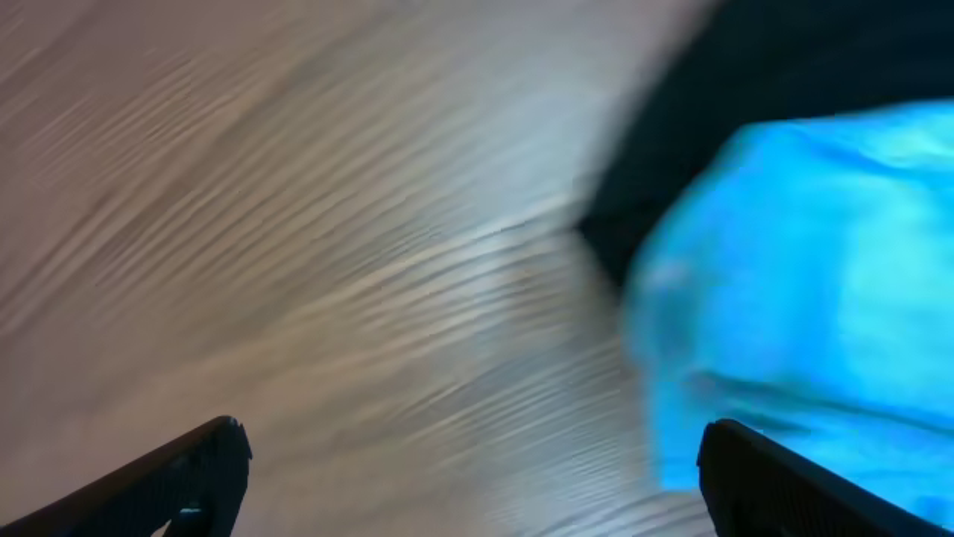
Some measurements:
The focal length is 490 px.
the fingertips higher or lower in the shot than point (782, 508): higher
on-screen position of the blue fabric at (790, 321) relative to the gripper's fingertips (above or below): above
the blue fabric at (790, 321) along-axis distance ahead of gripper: 110 mm
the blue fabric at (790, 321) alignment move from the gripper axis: 138 mm right and 37 mm down
